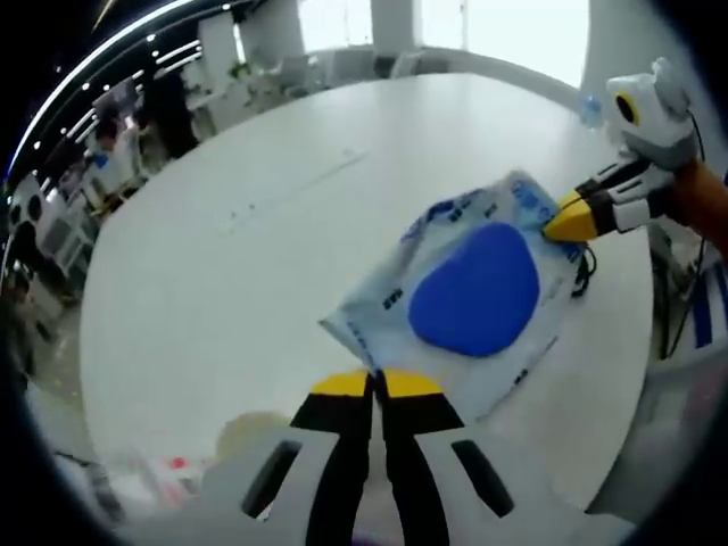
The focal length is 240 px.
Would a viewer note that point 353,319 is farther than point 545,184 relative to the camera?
No

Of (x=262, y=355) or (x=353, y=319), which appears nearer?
(x=353, y=319)

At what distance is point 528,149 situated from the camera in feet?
1.415

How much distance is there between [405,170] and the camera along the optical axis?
0.363 metres

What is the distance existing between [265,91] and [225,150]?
8.724ft

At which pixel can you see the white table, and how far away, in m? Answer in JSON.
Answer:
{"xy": [228, 284], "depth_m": 0.248}

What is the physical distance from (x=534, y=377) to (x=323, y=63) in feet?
8.971

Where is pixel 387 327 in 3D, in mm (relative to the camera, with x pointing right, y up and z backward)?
(8, -36, -142)

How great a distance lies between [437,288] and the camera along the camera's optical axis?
0.149m

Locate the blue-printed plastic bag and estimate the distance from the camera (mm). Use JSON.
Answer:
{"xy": [478, 290], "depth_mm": 147}

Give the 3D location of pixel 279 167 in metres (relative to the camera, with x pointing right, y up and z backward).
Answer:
(-0.176, 0.185, -0.399)

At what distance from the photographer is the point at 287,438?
2.12 inches

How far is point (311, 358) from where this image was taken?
19.7 centimetres

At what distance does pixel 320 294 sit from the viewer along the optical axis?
23.6cm

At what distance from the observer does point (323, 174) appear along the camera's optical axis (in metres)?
0.368

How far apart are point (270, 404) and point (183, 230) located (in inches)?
13.24

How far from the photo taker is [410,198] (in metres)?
0.318

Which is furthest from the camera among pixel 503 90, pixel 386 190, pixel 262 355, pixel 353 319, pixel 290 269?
pixel 503 90

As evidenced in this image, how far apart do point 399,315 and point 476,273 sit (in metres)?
0.059
